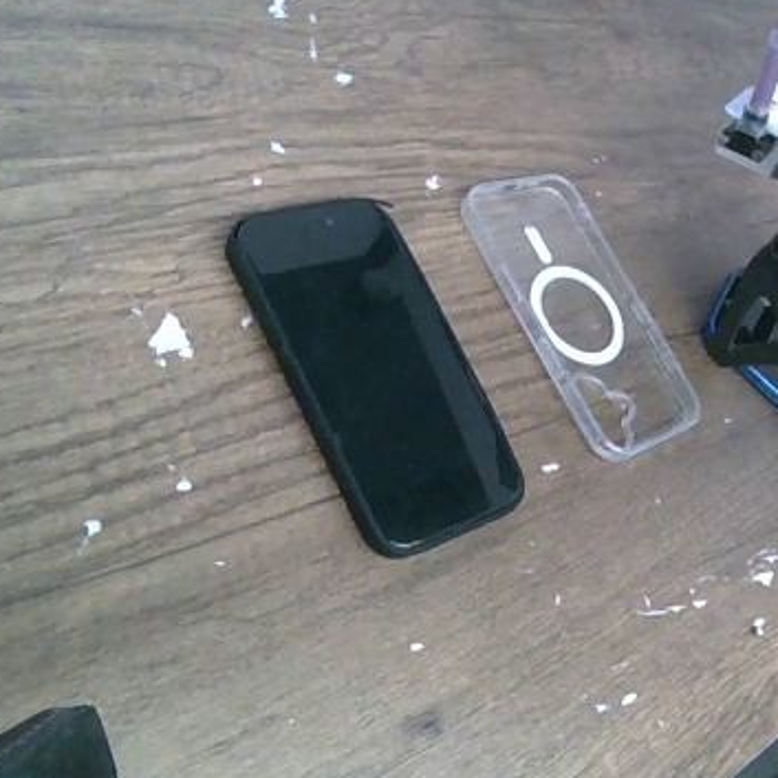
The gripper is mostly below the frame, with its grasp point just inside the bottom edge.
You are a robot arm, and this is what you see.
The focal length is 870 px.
- how far is the black phone case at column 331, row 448 away from the gripper tips
Reply in plain English.
- The black phone case is 24.6 centimetres away.
